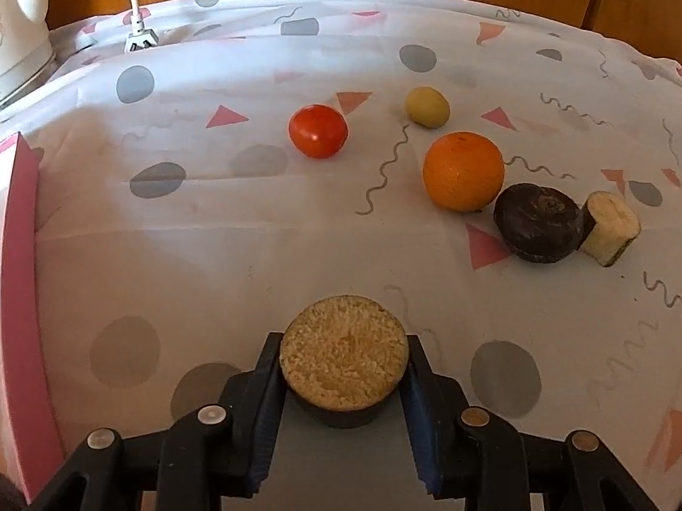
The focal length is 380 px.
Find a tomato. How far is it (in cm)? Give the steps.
Position in the image: (317, 130)
Edge pixels: (293, 114), (342, 147)
Apparent size = sqrt((342 - 293)**2 + (147 - 114)**2) = 59 px
Physical size ~ 3.0 cm
Distance = focal length * physical size / apparent size = 380 * 3.0 / 59 = 19.3 cm
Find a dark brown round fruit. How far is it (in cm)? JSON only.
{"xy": [539, 223], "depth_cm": 14.7}
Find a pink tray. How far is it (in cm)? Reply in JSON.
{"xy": [21, 248], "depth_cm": 12.6}
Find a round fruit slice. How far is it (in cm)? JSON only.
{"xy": [344, 360], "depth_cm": 9.8}
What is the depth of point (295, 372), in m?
0.095
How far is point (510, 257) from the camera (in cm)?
15.8
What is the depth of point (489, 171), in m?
0.157
